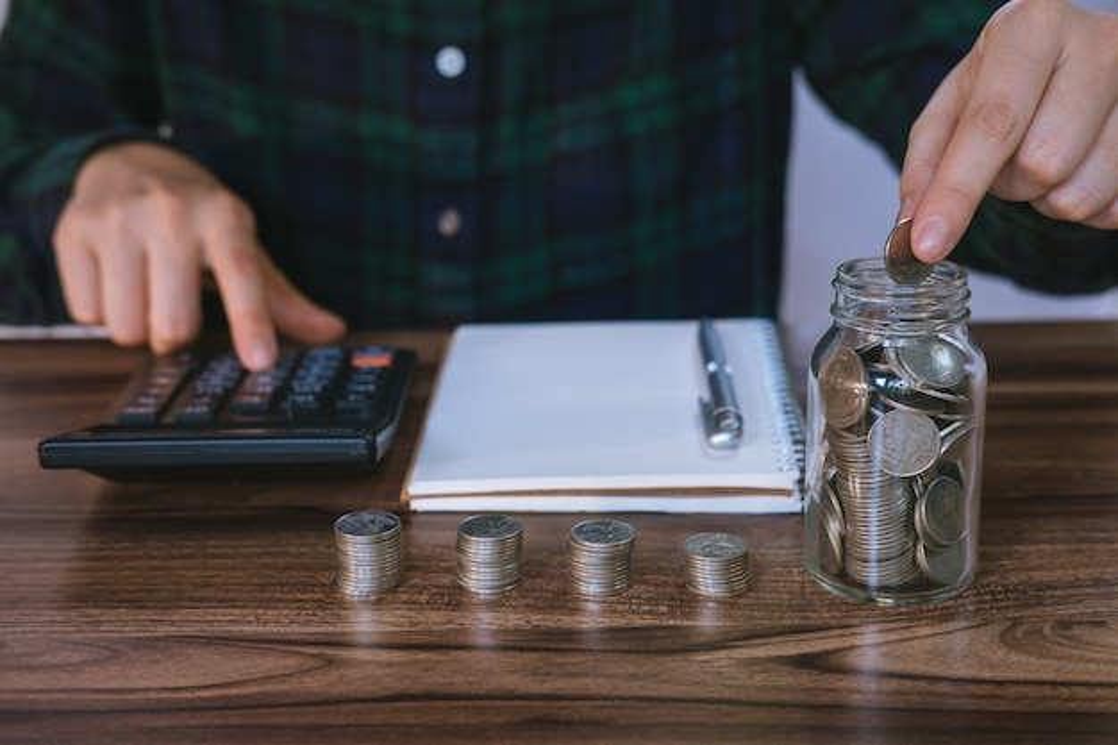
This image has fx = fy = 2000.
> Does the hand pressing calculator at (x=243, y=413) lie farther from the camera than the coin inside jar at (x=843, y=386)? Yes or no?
yes
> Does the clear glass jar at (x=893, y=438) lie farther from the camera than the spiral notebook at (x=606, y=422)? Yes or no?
no
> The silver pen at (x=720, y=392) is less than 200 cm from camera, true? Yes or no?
yes
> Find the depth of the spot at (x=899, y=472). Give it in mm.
648 mm
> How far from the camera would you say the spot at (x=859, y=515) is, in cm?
66.0 cm
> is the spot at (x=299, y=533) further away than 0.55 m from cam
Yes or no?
yes
